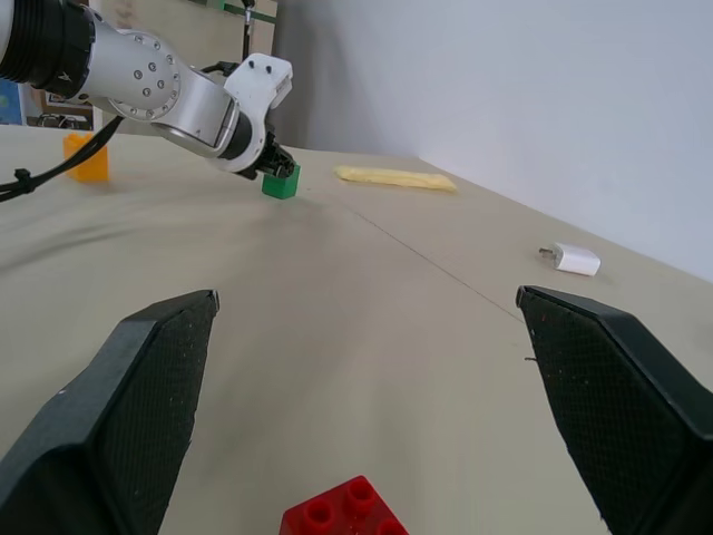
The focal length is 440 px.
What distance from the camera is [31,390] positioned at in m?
0.195

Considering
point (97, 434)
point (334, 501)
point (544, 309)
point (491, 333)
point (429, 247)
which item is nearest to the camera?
point (97, 434)

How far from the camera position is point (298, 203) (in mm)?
510

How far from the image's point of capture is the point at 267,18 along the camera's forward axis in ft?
3.203

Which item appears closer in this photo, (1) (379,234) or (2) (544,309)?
(2) (544,309)

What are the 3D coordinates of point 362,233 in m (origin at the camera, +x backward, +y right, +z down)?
(-0.466, 0.013, -0.035)

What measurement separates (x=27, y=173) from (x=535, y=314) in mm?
411

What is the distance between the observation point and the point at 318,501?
5.31 inches

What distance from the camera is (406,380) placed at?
25.3cm

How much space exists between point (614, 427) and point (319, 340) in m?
0.214

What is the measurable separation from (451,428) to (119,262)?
247 millimetres

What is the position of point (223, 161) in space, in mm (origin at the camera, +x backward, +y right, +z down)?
(-393, -114, -94)

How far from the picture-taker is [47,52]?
9.78 inches

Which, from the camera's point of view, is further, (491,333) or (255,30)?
(255,30)

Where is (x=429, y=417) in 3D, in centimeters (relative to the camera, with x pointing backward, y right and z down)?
(-22.9, 4.1, 7.9)

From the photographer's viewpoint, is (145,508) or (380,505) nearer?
(145,508)

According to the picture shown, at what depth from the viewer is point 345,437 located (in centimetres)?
20.6

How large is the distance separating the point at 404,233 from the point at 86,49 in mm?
332

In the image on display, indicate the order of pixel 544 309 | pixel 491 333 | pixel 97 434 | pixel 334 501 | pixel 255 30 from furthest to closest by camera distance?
pixel 255 30 > pixel 491 333 > pixel 334 501 > pixel 544 309 > pixel 97 434

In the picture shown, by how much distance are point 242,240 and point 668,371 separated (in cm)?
35.4

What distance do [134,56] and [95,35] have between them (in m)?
0.024

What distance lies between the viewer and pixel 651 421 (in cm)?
6.1

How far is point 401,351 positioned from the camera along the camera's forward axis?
279mm
